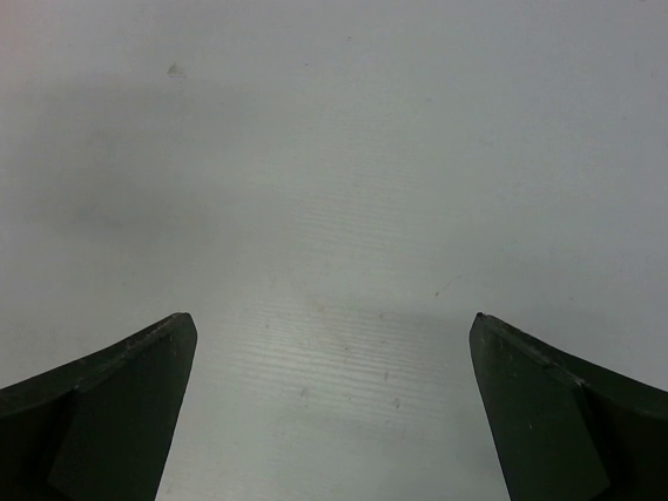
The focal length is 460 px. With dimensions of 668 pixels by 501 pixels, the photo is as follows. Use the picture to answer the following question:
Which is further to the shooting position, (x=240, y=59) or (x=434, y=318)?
(x=240, y=59)

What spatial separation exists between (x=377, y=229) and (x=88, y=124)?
0.25 m

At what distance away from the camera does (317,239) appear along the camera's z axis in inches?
11.69

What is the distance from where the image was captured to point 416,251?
0.28 metres

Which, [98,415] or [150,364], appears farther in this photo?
[150,364]

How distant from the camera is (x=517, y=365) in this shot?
110 mm

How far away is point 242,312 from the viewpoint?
11.27 inches

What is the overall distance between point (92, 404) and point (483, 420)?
0.21m

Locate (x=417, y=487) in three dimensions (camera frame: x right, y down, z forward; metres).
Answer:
(0.043, 0.123, 0.237)

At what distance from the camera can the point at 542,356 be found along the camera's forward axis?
10.2 cm

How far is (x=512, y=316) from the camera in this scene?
10.30 inches

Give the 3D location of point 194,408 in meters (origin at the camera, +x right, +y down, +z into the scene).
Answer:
(-0.082, 0.093, 0.268)

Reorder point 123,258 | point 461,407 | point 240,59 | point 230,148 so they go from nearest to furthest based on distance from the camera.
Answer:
point 461,407 < point 123,258 < point 230,148 < point 240,59

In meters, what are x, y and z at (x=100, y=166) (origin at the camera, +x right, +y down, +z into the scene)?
(-0.175, -0.063, 0.345)

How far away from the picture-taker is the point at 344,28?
0.36 metres

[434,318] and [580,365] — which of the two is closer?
[580,365]

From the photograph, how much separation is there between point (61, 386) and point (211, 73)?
1.065 feet

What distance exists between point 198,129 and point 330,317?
6.93 inches

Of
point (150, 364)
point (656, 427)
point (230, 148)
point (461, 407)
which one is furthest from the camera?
point (230, 148)

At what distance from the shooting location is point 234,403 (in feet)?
0.88

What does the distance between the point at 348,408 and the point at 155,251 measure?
16.5 centimetres

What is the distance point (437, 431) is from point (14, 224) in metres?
0.33

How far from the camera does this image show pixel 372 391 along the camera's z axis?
258 millimetres
